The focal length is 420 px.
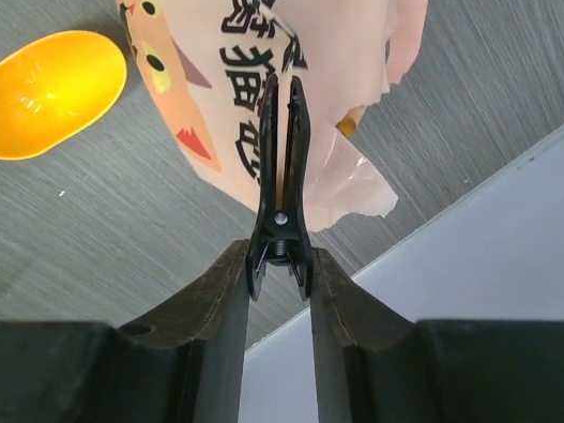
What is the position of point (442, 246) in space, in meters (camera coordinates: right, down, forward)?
(0.172, 0.038, 0.446)

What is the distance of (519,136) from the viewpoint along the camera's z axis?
1.322ft

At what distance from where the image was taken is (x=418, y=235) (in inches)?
17.54

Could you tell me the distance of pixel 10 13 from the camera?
11.08 inches

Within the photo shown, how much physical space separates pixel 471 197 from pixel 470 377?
44.0 cm

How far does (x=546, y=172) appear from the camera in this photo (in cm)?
42.7

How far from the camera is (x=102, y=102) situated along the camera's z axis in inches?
10.92

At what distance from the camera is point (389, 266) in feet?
1.50

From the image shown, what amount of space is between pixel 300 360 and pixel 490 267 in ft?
0.73

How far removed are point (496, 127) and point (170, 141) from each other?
30.1cm

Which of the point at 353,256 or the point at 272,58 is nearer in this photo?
the point at 272,58

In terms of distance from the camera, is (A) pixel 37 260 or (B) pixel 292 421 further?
(B) pixel 292 421

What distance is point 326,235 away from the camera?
421 millimetres

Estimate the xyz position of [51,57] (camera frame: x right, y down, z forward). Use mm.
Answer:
(-145, -97, 260)

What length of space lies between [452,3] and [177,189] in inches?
10.82

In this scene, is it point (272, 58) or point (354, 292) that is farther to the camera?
point (272, 58)

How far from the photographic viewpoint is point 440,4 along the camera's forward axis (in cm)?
32.7

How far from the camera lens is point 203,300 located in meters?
0.09

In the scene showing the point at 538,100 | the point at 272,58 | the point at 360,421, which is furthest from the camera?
the point at 538,100

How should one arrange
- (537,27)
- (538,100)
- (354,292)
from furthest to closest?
1. (538,100)
2. (537,27)
3. (354,292)

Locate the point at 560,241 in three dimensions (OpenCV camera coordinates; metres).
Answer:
(0.260, 0.028, 0.386)

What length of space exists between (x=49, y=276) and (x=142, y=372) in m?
0.40

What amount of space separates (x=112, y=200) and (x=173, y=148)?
7.2 centimetres
